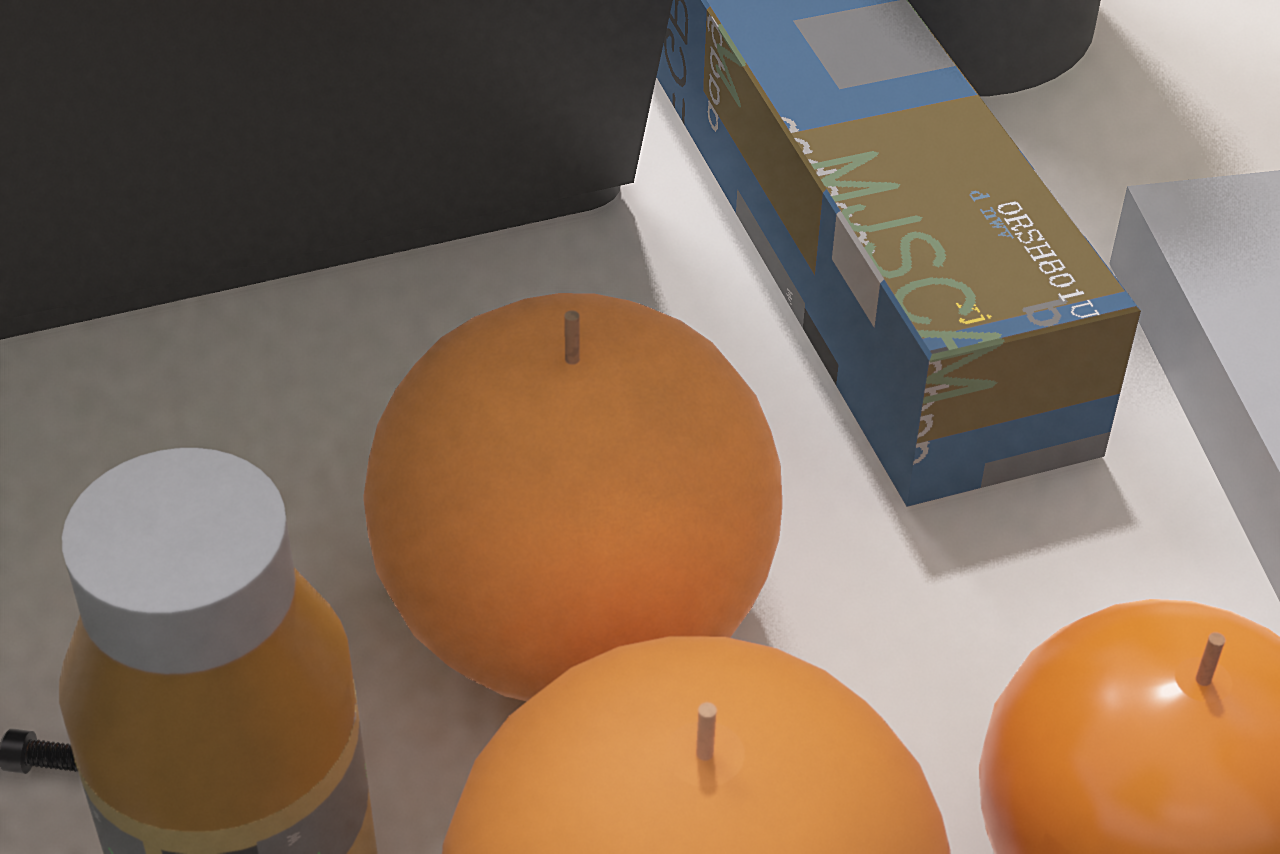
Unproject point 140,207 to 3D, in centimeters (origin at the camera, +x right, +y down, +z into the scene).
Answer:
(-10.3, -4.5, 43.3)

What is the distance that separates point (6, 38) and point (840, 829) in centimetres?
20.5

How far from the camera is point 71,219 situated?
1.408 feet

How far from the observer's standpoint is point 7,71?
382 millimetres

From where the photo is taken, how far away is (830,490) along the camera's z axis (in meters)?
0.433

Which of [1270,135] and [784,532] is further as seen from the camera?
[1270,135]

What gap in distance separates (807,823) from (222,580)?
0.087 meters

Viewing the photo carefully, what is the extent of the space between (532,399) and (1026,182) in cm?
13.7

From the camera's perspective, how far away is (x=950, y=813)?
0.378 meters

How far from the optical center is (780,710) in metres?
0.305

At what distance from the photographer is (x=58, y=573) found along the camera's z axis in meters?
0.414

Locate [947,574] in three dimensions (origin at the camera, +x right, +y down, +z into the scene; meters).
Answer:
(0.061, 0.029, 0.417)

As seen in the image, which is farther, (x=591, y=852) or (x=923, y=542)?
(x=923, y=542)

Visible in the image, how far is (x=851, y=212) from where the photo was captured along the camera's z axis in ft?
1.405

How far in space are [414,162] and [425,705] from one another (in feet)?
0.408

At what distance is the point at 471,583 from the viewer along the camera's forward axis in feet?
1.152

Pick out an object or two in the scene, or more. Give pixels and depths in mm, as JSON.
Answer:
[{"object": "bottle", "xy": [206, 669], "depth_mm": 285}]

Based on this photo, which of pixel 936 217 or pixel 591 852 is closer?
pixel 591 852
